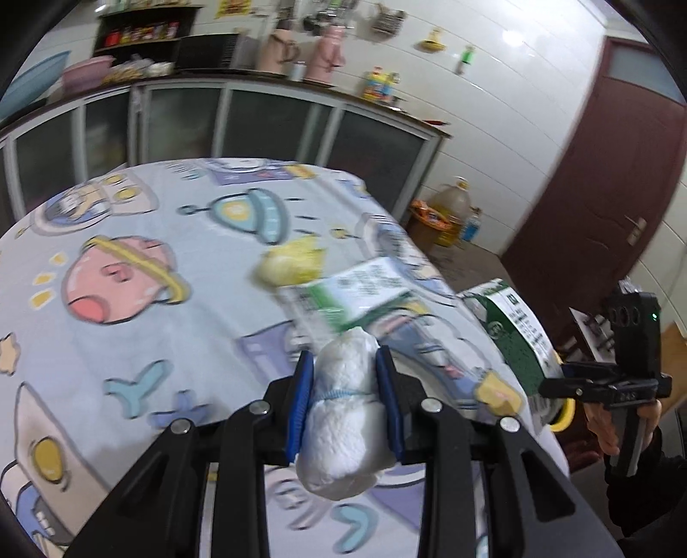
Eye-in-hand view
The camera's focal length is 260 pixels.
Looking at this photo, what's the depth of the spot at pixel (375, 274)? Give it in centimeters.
31.8 centimeters

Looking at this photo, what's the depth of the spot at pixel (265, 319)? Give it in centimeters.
26.3 centimeters

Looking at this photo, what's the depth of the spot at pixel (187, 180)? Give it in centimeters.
39.7 centimeters

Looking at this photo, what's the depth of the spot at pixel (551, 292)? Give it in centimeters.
141.8 centimeters

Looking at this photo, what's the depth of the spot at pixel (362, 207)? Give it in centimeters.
51.4 centimeters

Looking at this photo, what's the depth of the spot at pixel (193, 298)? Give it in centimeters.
24.6 centimeters

